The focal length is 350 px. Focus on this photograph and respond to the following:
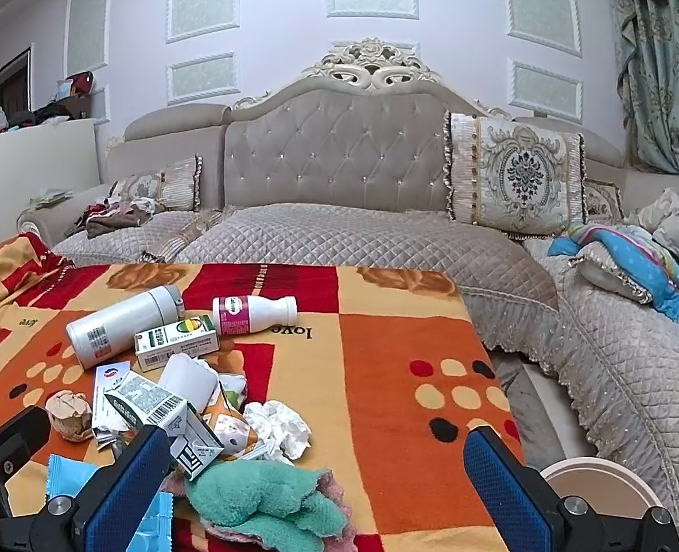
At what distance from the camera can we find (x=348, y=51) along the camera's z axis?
158.7cm

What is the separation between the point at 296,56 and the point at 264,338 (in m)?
1.791

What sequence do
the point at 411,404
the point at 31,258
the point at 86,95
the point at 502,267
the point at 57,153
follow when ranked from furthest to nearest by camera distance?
the point at 86,95
the point at 57,153
the point at 502,267
the point at 31,258
the point at 411,404

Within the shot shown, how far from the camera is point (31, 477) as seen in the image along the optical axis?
19.5cm

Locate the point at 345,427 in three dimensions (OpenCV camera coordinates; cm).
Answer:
(0.7, 13.9, 30.7)

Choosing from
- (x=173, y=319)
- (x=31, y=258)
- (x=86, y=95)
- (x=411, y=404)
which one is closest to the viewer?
(x=411, y=404)

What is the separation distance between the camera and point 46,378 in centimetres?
33.7

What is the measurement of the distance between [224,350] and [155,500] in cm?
24.8

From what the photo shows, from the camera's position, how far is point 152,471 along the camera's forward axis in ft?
0.268

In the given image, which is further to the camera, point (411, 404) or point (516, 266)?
point (516, 266)

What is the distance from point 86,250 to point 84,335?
119.8cm

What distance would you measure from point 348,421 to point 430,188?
56.30 inches

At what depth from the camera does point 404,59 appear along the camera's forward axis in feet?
5.147

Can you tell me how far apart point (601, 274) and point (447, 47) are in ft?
4.599

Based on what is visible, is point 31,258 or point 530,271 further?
point 530,271

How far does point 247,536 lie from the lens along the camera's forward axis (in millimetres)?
173

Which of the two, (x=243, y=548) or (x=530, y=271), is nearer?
(x=243, y=548)

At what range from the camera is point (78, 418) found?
0.830 ft

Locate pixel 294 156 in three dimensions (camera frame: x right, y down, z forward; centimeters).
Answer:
(-20.7, -57.9, 163.0)

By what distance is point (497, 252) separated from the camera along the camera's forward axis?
3.786ft

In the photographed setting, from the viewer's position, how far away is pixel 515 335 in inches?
45.31

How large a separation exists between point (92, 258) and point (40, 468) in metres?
1.302

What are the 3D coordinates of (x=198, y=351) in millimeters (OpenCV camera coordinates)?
(-172, 89, 400)
